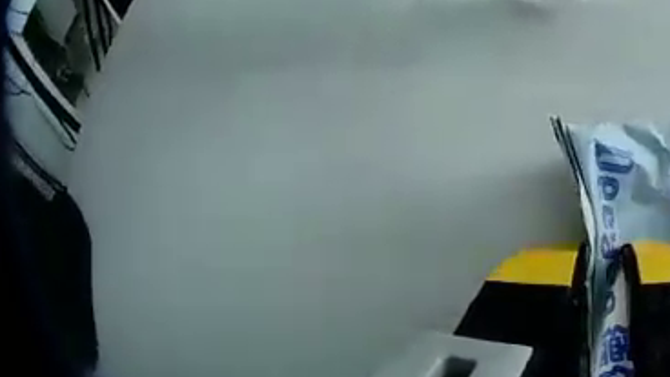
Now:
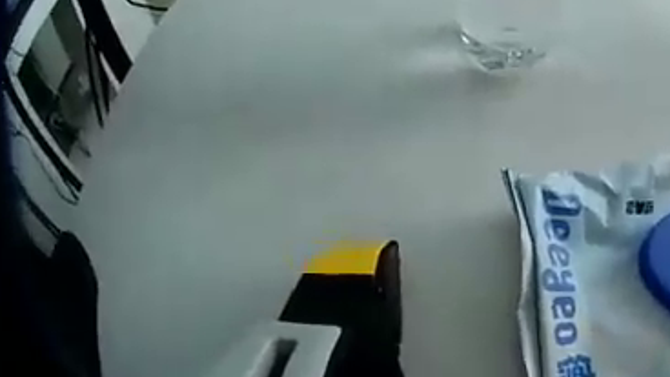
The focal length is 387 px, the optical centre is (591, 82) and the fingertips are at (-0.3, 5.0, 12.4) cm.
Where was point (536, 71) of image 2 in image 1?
[575, 4]
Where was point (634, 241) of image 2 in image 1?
out of view
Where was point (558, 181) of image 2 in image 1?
[609, 134]
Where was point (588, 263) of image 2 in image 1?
[635, 225]
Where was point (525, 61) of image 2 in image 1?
out of view
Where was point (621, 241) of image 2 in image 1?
[667, 201]
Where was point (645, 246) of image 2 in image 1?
out of view
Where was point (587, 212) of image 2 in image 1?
[638, 170]
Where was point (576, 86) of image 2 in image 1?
[616, 23]
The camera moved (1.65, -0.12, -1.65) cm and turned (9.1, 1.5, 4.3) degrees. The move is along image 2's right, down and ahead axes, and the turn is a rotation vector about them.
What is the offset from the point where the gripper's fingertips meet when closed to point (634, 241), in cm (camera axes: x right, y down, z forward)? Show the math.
In image 1: out of view, so can't triangulate
Estimated depth: about 14.6 cm
Right of the camera: about 1.7 cm
Down from the camera: about 6.4 cm
From the fingertips = (right, down, depth) - fingertips = (1.7, 6.4, 14.6) - (-0.3, 5.0, 12.4) = (2.0, 1.4, 2.2) cm
Between the fingers? no
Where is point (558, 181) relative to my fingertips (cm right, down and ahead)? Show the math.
In image 1: (609, 134)
Lens distortion: small
With the camera's turn undone = (609, 134) rotated by (-9.1, -1.5, -4.3) degrees = (606, 197)
Shift in x = 606 - 558 = 48 px
Pixels from centre = 606 - 591 = 15 px
Depth = (focal length * move right - pixels from centre * move ahead) / shift = (387 * 1.65 - 15 * (-1.65)) / 48 = (638.55 - (-24.75)) / 48 = 663.3 / 48 = 13.8 cm
Right of the camera = (x - centre x) * depth / focal length = (558 - 591) * 13.8 / 387 = -1.2 cm
Down from the camera = (y - centre y) * depth / focal length = (181 - 82) * 13.8 / 387 = 3.5 cm
From the fingertips = (right, down, depth) - fingertips = (-1.2, 3.5, 13.8) - (-0.3, 5.0, 12.4) = (-0.9, -1.5, 1.4) cm
Between the fingers? maybe
